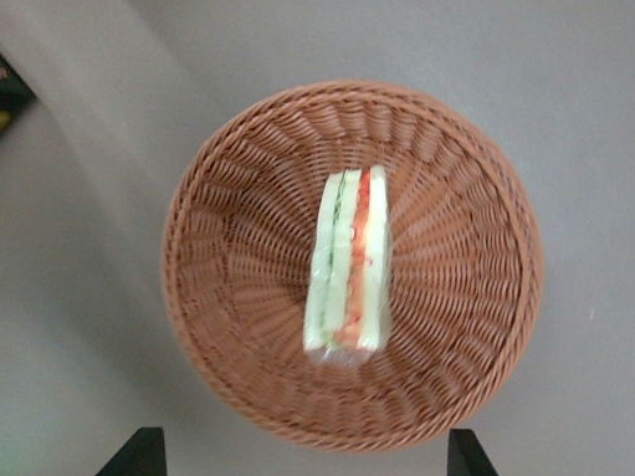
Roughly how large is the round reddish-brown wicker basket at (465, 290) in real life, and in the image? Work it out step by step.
Real size ≈ 28.8 cm
Edge pixels: (163, 265), (541, 265)
Size in pixels = 541 - 163 = 378 px
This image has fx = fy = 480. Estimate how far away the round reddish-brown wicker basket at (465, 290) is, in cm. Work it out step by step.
Depth = focal length · real size / size in pixels = 480 · 28.8 / 378 = 36.6 cm
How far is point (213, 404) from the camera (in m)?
0.47
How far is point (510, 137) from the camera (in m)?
0.38
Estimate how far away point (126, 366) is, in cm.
46.6
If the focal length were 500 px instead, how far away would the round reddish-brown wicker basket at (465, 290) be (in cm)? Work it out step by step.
Depth = focal length · real size / size in pixels = 500 · 28.8 / 378 = 38.1 cm
